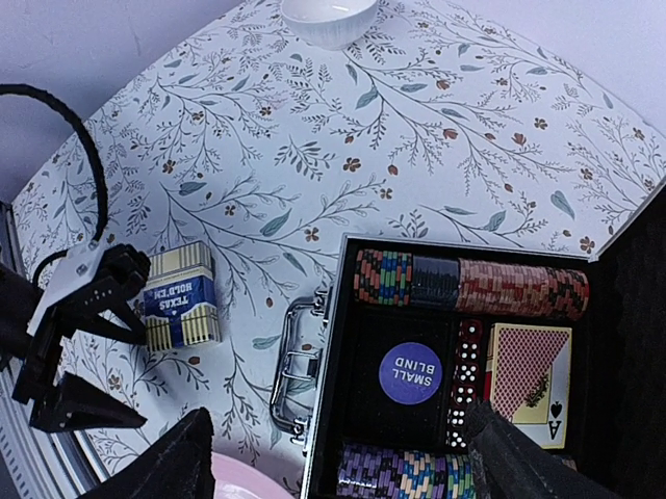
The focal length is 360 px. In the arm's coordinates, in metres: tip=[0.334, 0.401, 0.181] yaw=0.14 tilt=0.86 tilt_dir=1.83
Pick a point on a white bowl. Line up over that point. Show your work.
White bowl: at (329, 25)
Spot straight below the gripper: (370, 406)
Offset right in the image: about -0.016 m
Offset up in the image: about 0.370 m
Image right, in the arm's axes = (cos(yaw), sin(yaw)) = (cos(0.14), sin(0.14)) = (0.990, 0.140)
Image up, in the arm's axes = (-sin(yaw), cos(yaw)) = (-0.140, 0.990)
Move = offset right * image right + offset up * image up = -0.016 * (0.990, 0.140) + 0.370 * (-0.140, 0.990) = (-0.068, 0.364) m
Goal = tip + move = (0.334, 0.401) + (-0.068, 0.364) = (0.266, 0.765) m
Length of the move = sqrt((-0.068)^2 + 0.364^2) = 0.370 m
Lined up already (within 0.02 m)? 0.370 >= 0.02, so no
